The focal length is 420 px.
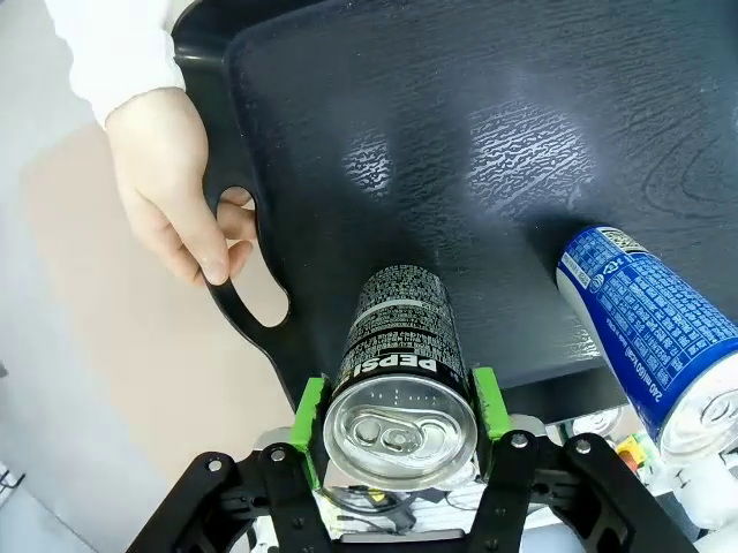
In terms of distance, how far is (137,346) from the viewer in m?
0.522

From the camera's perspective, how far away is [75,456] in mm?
673

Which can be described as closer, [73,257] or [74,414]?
[73,257]

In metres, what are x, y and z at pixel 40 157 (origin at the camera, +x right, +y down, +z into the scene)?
(-0.452, -0.188, 0.407)

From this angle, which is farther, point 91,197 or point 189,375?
point 189,375

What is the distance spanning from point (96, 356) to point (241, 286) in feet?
0.997

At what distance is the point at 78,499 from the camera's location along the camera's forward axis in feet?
2.459

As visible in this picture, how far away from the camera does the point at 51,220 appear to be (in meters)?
0.447

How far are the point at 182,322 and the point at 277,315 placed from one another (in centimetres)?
13.4

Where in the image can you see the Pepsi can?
[399,380]

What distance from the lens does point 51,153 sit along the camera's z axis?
0.405 meters

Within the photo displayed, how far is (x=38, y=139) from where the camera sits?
1.303ft

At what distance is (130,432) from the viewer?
1.982ft

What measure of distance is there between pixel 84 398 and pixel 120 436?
93 millimetres

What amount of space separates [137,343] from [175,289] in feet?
0.406

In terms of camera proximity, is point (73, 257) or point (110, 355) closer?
point (73, 257)

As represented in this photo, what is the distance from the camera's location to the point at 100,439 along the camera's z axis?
0.629m

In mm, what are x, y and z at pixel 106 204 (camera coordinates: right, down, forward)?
(-335, -115, 433)
